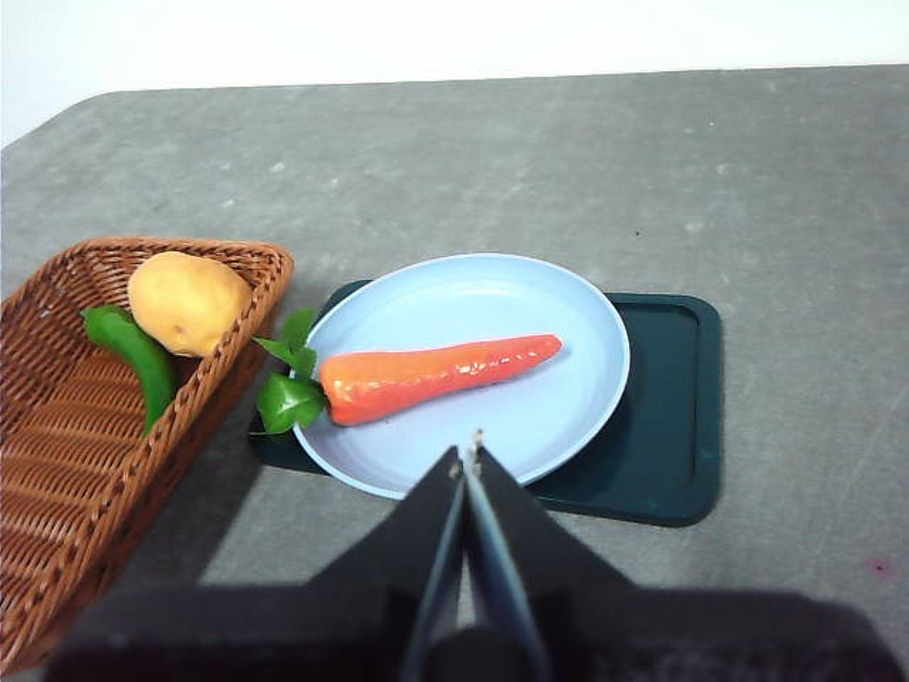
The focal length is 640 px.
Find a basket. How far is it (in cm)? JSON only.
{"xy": [85, 471], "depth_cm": 38.0}
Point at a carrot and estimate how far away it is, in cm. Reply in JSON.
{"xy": [433, 375], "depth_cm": 35.7}
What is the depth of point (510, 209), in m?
0.531
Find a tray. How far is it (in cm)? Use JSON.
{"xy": [668, 428], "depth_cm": 34.4}
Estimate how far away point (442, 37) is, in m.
0.714
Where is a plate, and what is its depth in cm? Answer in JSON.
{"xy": [568, 327], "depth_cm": 39.8}
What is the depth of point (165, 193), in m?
0.650
